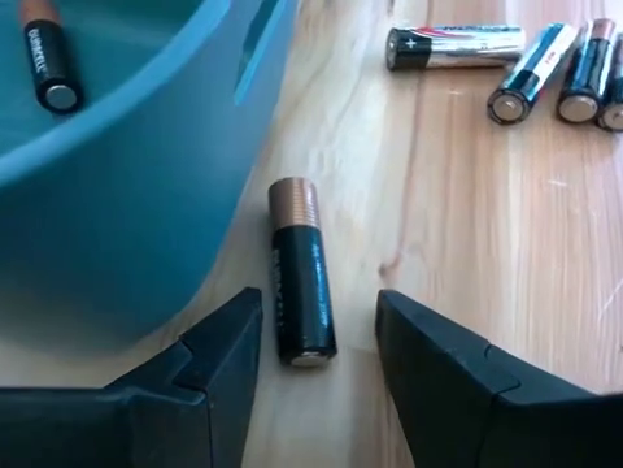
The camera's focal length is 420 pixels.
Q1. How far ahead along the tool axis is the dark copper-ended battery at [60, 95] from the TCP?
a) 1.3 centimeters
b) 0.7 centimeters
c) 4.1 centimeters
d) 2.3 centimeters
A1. c

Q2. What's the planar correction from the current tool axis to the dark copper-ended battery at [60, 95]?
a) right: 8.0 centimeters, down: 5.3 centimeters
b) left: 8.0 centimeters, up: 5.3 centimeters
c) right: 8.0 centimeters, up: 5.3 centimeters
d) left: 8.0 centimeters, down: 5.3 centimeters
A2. b

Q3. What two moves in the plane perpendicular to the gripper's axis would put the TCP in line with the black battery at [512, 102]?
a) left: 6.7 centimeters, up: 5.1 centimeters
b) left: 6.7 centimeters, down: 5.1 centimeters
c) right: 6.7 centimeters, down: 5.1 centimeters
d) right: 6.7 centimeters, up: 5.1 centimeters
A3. d

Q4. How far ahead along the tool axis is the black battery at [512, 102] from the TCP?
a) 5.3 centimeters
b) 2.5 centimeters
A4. a

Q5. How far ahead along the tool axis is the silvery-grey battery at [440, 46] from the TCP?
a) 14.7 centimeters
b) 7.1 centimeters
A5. b

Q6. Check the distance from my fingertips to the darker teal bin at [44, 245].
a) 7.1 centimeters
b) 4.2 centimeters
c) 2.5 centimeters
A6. a

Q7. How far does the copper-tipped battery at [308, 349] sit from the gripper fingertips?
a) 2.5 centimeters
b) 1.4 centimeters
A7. b

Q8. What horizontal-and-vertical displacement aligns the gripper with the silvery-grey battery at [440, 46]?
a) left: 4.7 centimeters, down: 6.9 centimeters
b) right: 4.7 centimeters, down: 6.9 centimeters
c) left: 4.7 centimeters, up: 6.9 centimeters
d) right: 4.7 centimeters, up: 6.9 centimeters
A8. d

